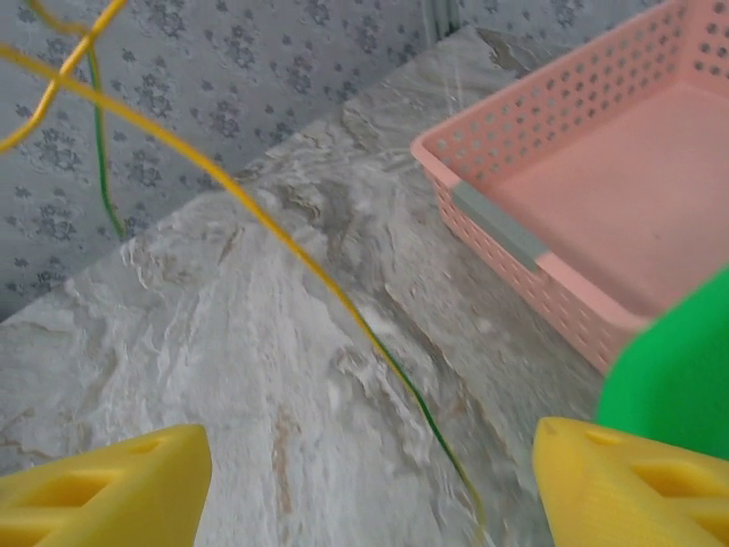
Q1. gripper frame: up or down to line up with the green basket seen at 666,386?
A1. Down

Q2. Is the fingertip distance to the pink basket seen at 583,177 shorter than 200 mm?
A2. No

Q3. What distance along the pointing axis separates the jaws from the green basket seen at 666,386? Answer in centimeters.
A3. 6.8 cm

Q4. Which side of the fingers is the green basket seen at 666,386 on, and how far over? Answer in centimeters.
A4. Right 11.8 cm

